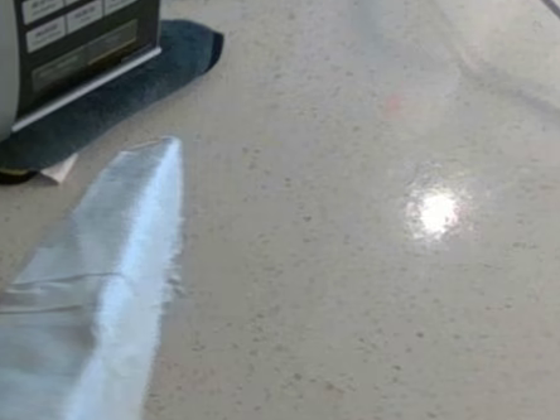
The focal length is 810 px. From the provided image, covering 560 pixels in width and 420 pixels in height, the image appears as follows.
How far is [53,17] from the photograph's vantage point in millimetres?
396

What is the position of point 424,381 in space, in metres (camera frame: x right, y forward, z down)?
(0.082, 0.454, 0.097)

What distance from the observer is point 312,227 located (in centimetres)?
49.1

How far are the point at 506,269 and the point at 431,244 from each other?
0.163ft

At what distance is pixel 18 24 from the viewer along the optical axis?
14.98 inches

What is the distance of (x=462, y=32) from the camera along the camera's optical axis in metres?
0.60

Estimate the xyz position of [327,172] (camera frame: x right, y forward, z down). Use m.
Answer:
(0.030, 0.514, -0.024)

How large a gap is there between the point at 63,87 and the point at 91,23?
0.04 metres

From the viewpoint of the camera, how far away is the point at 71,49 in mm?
423

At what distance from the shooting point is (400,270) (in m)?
0.49

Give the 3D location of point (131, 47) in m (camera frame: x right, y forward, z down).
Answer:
(-0.082, 0.461, -0.091)

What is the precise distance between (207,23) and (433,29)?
0.545ft

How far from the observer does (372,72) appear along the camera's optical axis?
56.2 centimetres

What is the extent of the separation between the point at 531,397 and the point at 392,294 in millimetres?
99

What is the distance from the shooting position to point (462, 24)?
0.60m

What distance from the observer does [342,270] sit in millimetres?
480

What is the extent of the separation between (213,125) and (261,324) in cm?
13.6
